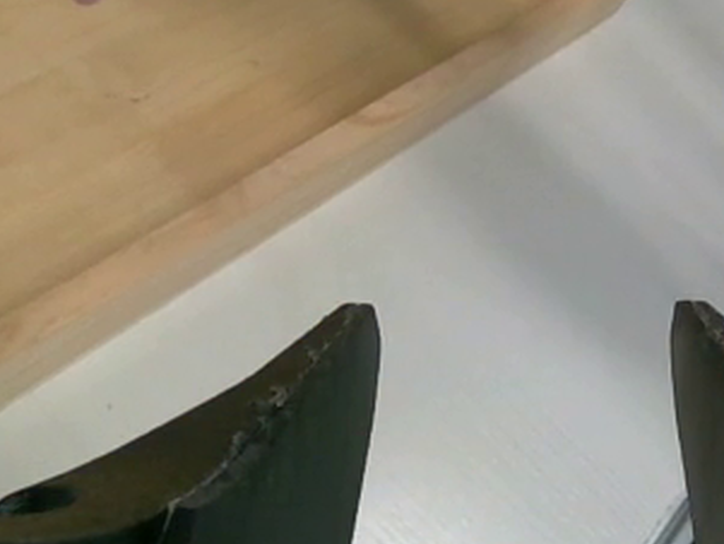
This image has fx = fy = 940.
viewer distance to the spot at pixel [518, 542] - 47.6 centimetres
distance between the spot at pixel [566, 136] and the spot at pixel [705, 114] - 13.2 centimetres
the spot at pixel [121, 265] depth - 43.6 centimetres
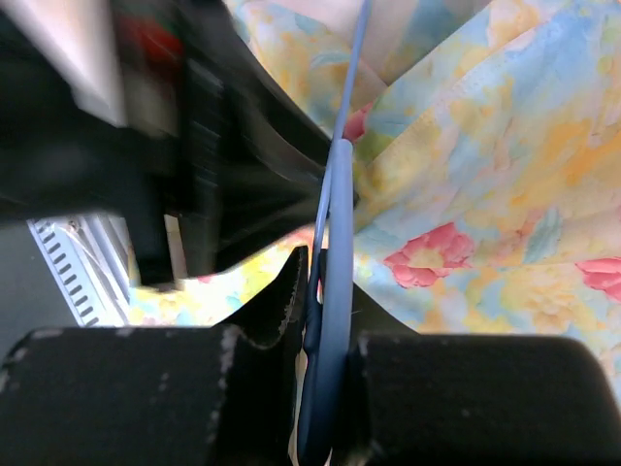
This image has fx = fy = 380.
viewer distance to the spot at pixel [138, 68] - 8.5 centimetres
distance between the spot at pixel [138, 68] and the spot at pixel [278, 214] - 8.5 centimetres
the spot at pixel [23, 54] depth - 9.3 centimetres
